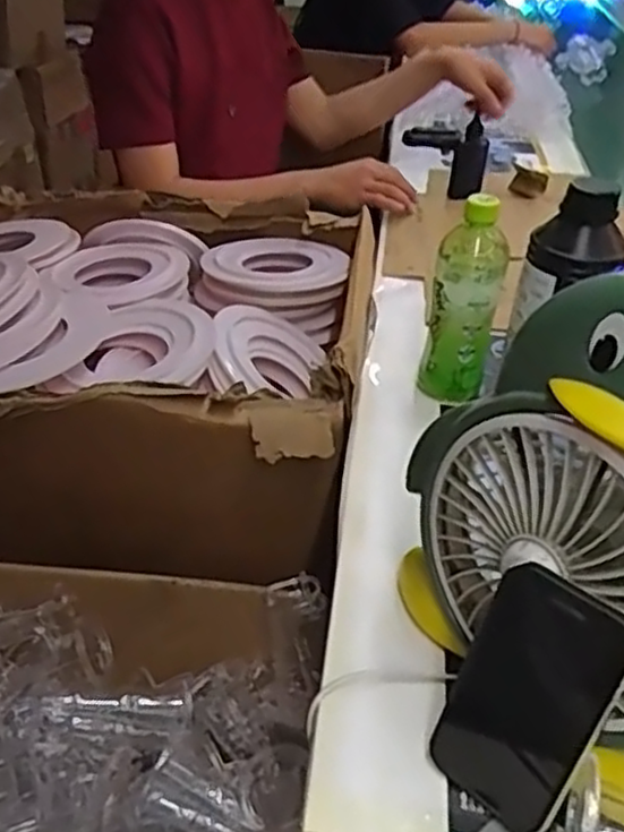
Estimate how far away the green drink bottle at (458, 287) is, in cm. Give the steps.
Endpoints: (486, 193), (443, 404)
Real span ≈ 21.2 cm
Span in pixels = √((486 − 443)² + (404 − 193)²) = 215 px
Focal length ≈ 790 px
Depth = focal length × real span ÷ span in pixels = 790 × 21.2 ÷ 215 = 77.9 cm
